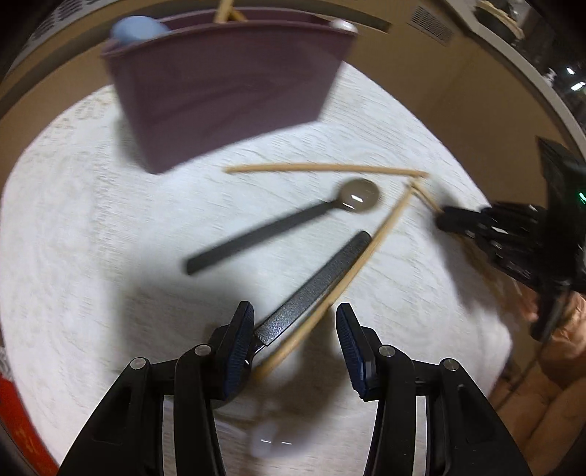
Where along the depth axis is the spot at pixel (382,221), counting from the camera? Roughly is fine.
around 17 cm
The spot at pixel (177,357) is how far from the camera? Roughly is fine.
around 11 cm
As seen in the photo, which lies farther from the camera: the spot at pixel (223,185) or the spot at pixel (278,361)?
the spot at pixel (223,185)
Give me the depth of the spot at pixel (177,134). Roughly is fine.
around 12 cm
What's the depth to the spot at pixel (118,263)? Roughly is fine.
around 12 cm
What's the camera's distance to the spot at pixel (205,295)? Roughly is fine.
around 12 cm
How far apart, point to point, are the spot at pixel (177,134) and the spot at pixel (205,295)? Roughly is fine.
around 11 cm
